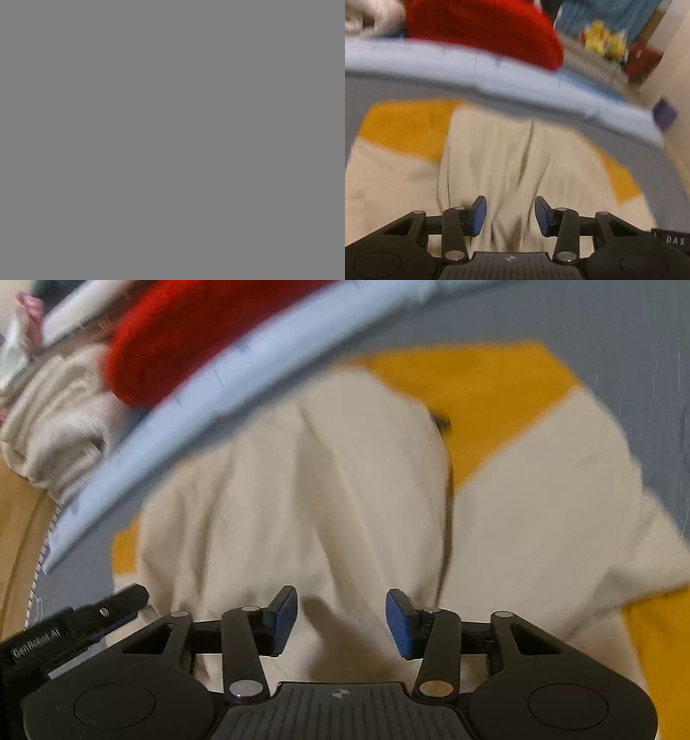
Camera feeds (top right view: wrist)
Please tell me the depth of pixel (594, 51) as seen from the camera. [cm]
103.9 cm
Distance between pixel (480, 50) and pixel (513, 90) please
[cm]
18.4 cm
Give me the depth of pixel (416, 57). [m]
0.383 m
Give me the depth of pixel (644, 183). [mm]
468 mm
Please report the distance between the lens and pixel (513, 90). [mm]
458 mm
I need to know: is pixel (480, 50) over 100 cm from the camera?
no
